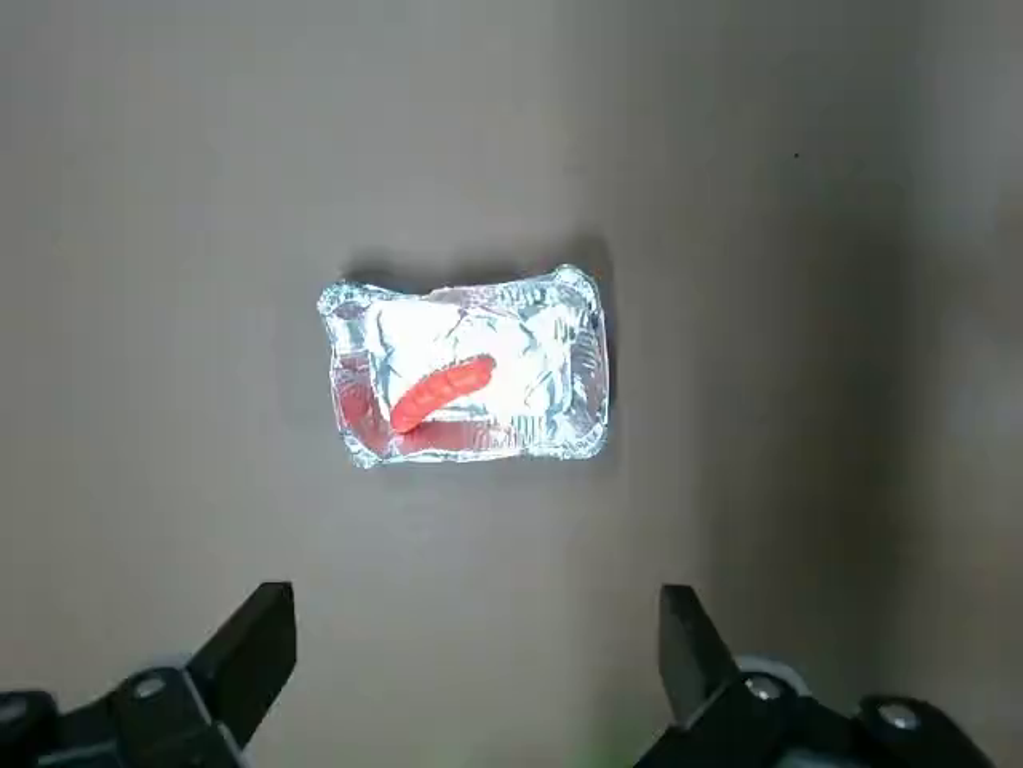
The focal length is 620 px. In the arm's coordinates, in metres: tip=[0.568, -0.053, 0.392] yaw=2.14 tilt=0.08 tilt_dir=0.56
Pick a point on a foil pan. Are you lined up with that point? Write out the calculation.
Foil pan: pixel (534, 328)
Spot straight below the gripper: (512, 359)
Gap right in the image: about 0.019 m
Gap up in the image: about 0.027 m
Image right, in the arm's axes = (cos(yaw), sin(yaw)) = (cos(2.14), sin(2.14)) = (-0.539, 0.842)
Image up, in the arm's axes = (-sin(yaw), cos(yaw)) = (-0.842, -0.539)
Move = gap right * image right + gap up * image up = 0.019 * (-0.539, 0.842) + 0.027 * (-0.842, -0.539) = (-0.033, 0.001) m
New position = tip + move = (0.568, -0.053) + (-0.033, 0.001) = (0.535, -0.052) m
Length of the move = sqrt((-0.033)^2 + 0.001^2) = 0.033 m
Lined up (within 0.02 m)? 0.033 >= 0.02, so no
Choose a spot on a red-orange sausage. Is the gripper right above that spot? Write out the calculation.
Red-orange sausage: pixel (432, 392)
Spot straight below the gripper: (512, 359)
Gap right in the image: about -0.068 m
Gap up in the image: about -0.027 m
Image right, in the arm's axes = (cos(yaw), sin(yaw)) = (cos(2.14), sin(2.14)) = (-0.539, 0.842)
Image up, in the arm's axes = (-sin(yaw), cos(yaw)) = (-0.842, -0.539)
Move = gap right * image right + gap up * image up = -0.068 * (-0.539, 0.842) + (-0.027) * (-0.842, -0.539) = (0.059, -0.043) m
New position = tip + move = (0.568, -0.053) + (0.059, -0.043) = (0.627, -0.096) m
Length of the move = sqrt(0.059^2 + (-0.043)^2) = 0.073 m
Lined up (within 0.02 m)? 0.073 >= 0.02, so no
